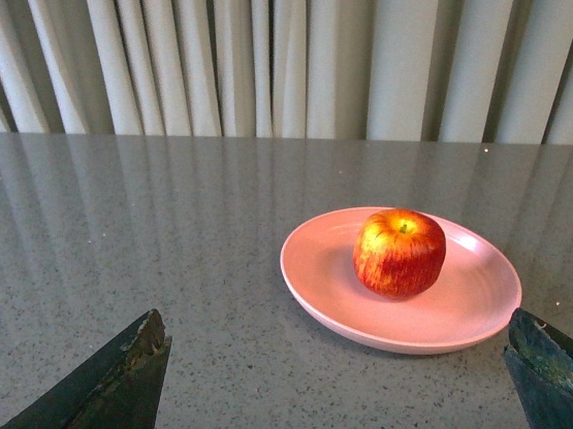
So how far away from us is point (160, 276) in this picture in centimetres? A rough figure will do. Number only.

37

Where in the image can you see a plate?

(313, 270)

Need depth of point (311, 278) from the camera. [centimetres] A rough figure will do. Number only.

36

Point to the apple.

(400, 254)

